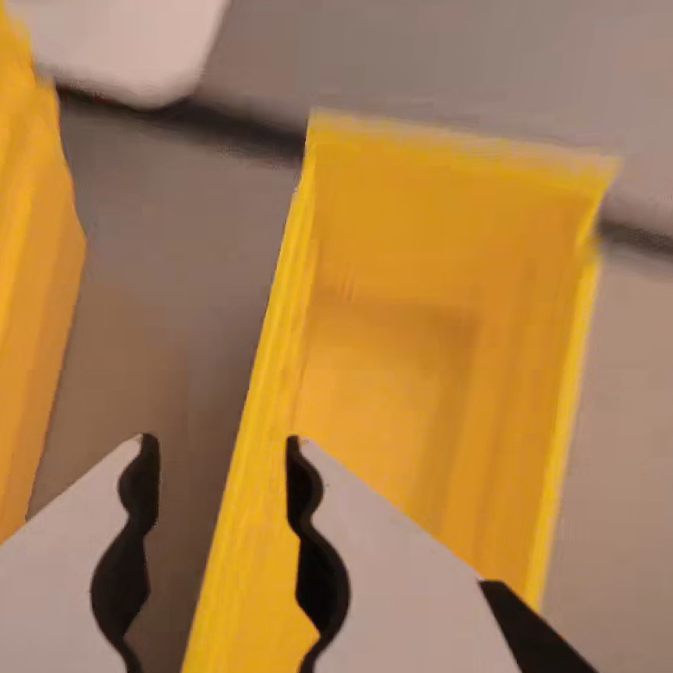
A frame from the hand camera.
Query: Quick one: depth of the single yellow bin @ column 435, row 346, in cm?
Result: around 35.5 cm
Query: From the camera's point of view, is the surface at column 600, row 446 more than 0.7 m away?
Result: no
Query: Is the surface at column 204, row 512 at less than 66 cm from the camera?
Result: yes
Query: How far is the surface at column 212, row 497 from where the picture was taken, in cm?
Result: around 31.9 cm
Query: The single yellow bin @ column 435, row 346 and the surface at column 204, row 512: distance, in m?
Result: around 0.137 m
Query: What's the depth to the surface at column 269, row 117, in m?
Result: around 0.393 m
